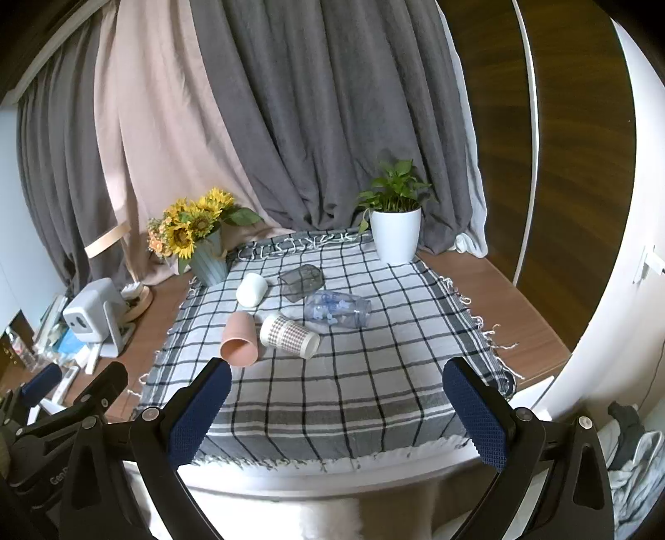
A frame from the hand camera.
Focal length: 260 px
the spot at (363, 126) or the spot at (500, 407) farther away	spot at (363, 126)
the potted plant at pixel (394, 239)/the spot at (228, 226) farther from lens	spot at (228, 226)
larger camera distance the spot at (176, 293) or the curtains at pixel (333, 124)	spot at (176, 293)
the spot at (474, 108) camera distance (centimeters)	53
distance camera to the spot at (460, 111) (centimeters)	53
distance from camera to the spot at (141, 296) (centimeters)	69
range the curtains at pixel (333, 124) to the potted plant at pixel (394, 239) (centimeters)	35
